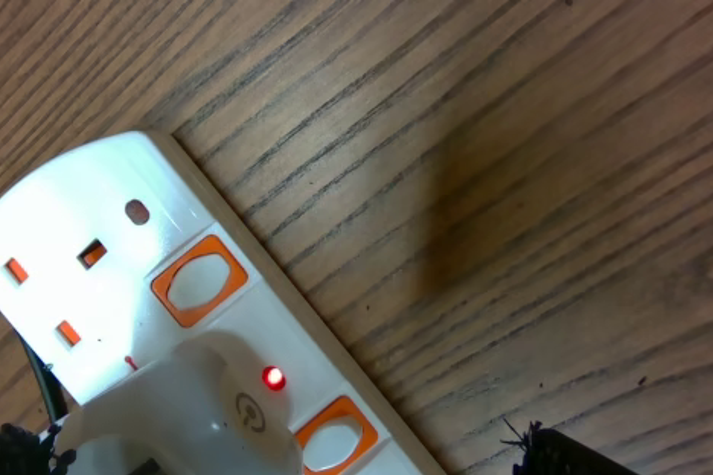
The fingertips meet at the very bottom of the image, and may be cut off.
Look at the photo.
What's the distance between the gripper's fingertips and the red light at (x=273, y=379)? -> approx 0.033 m
